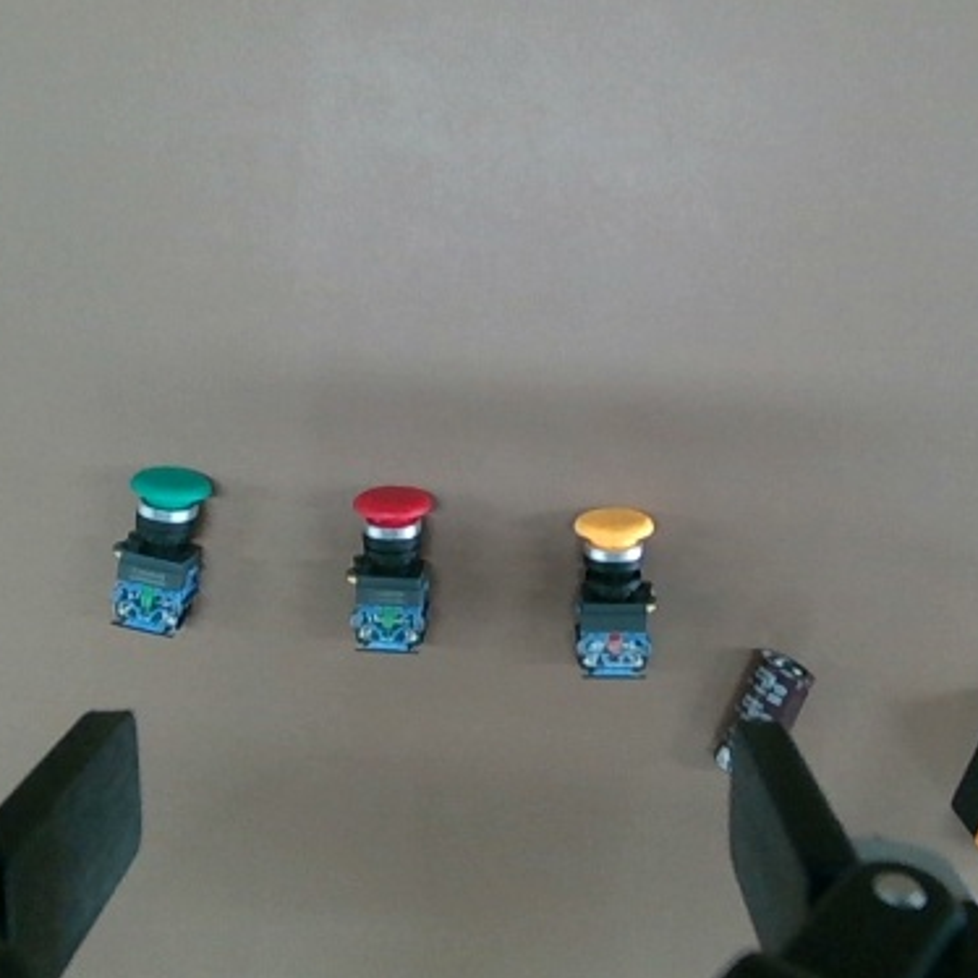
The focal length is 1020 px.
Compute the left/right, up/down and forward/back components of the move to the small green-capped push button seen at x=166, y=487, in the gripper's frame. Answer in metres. left by 0.155 metres, down by 0.033 metres and forward by 0.330 metres
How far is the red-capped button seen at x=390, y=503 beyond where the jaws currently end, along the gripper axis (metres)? 0.330 metres
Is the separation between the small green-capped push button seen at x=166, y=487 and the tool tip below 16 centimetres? no
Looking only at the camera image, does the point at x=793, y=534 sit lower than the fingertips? no
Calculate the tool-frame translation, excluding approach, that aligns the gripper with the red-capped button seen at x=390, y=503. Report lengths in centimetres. left by 4.5 centimetres and down by 4.1 centimetres
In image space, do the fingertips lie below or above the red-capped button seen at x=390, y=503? below
